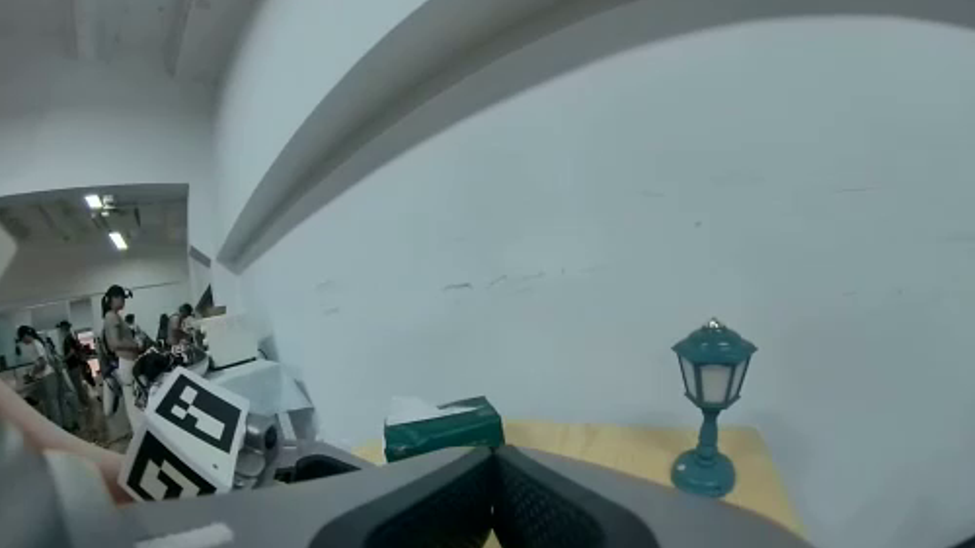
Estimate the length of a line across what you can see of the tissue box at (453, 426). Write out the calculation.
True size ≈ 15.0 cm
Edges: (384, 437), (500, 419)
Apparent size = √((500 - 384)² + (437 - 419)²) = 117 px
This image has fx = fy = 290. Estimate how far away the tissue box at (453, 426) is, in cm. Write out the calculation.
Distance = focal length × true size / apparent size = 290 × 15.0 / 117 = 37.2 cm
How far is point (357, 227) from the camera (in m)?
0.785
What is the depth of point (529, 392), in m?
0.565
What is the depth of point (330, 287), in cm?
92.4
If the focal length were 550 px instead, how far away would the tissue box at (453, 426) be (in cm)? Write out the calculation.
Distance = focal length × true size / apparent size = 550 × 15.0 / 117 = 70.5 cm
